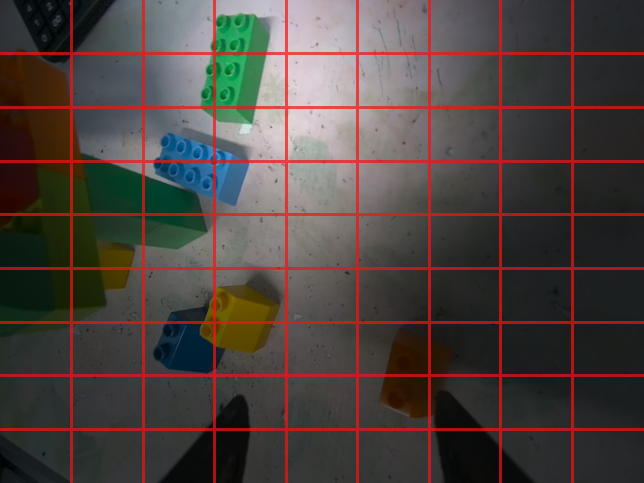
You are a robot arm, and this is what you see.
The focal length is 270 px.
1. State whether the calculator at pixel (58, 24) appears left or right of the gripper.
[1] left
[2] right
1
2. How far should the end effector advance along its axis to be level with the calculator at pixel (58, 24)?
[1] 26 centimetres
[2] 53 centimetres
1
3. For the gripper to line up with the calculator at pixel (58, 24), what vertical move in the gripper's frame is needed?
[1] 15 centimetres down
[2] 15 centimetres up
2
